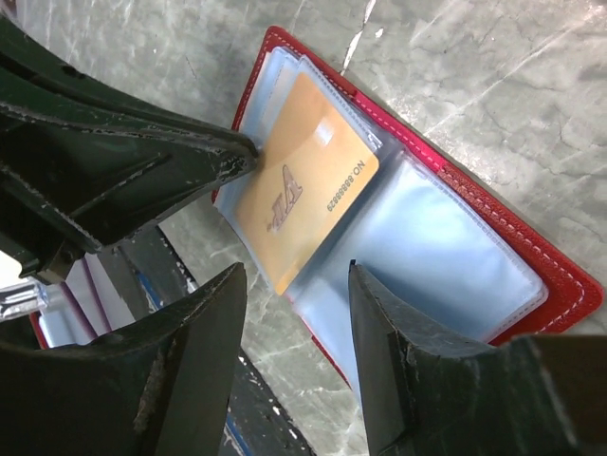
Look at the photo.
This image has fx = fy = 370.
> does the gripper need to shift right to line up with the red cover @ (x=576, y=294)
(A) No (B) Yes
B
